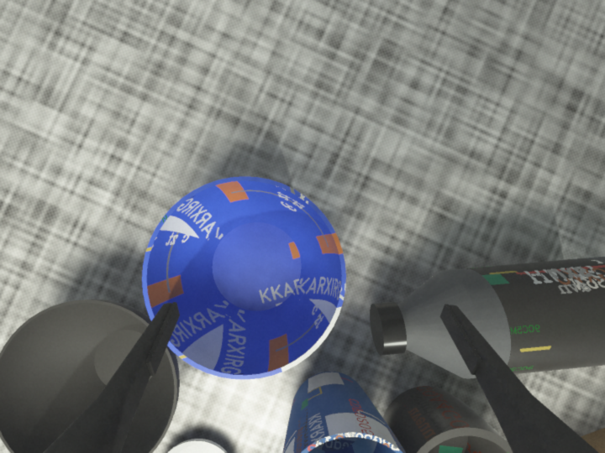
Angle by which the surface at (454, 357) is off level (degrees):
42
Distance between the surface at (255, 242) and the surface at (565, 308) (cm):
18.0
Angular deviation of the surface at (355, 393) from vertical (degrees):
6
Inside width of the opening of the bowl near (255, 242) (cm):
10.1
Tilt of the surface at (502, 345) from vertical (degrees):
83
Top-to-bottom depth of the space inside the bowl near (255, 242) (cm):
5.2
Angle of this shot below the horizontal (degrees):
88
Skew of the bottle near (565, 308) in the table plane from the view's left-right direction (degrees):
5
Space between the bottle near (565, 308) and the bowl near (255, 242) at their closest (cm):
2.6
